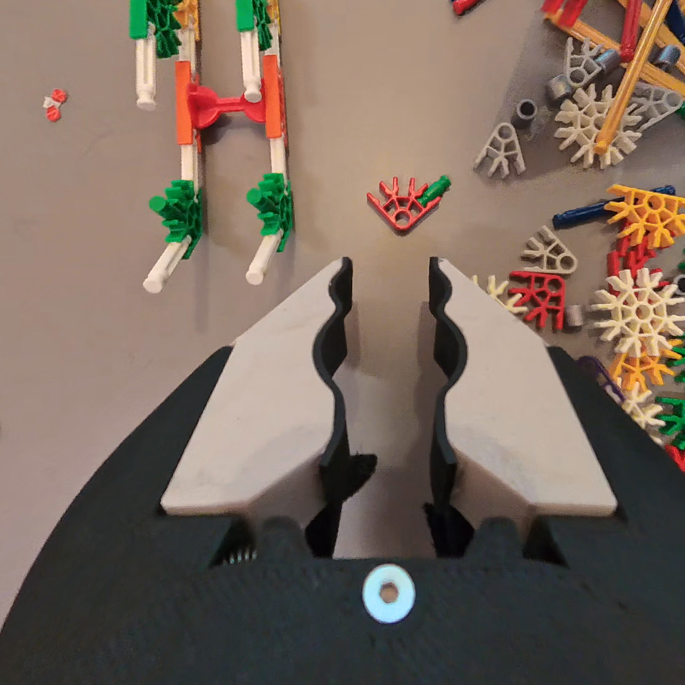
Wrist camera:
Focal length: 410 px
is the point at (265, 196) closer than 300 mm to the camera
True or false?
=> True.
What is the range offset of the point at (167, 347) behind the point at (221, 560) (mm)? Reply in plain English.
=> Something like 132 mm.
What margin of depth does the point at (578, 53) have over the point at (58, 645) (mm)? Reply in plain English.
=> My estimate is 115 mm.
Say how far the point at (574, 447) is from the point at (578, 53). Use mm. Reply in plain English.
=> The distance is about 199 mm.
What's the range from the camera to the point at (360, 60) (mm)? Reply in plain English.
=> 183 mm.
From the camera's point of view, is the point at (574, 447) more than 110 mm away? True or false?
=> False.
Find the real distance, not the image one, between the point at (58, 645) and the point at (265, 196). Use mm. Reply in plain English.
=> Straight line: 132 mm.
